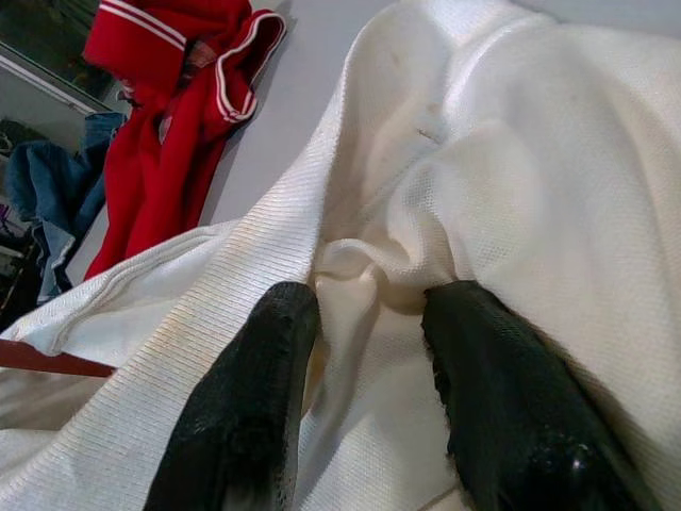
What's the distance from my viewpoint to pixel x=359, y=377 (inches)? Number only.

4.0

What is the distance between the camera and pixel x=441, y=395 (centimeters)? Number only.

8.8

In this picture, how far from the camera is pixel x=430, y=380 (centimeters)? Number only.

9.8

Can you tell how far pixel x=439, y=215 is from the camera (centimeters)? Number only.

10.2

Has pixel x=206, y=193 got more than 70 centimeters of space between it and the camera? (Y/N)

N

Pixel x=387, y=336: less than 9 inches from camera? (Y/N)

Y

